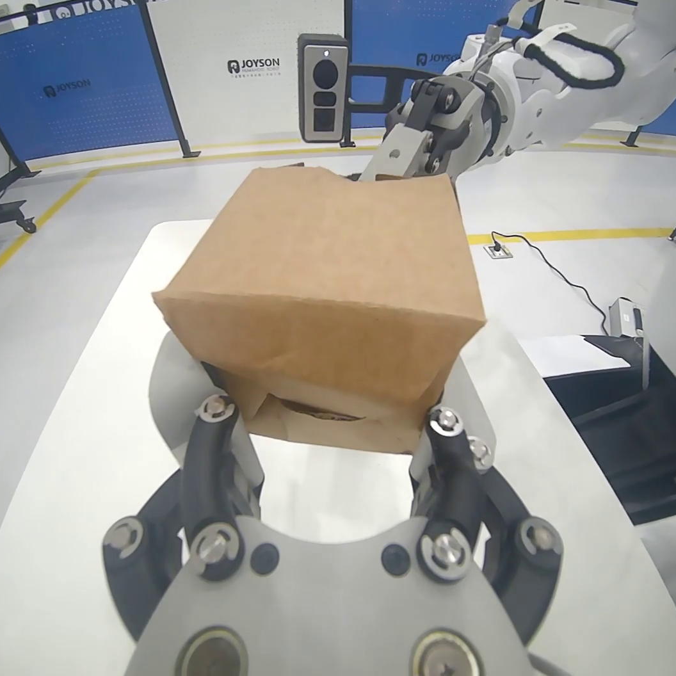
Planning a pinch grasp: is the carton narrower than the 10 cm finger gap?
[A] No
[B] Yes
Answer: B
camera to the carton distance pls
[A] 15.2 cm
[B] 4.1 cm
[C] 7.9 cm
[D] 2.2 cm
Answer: C
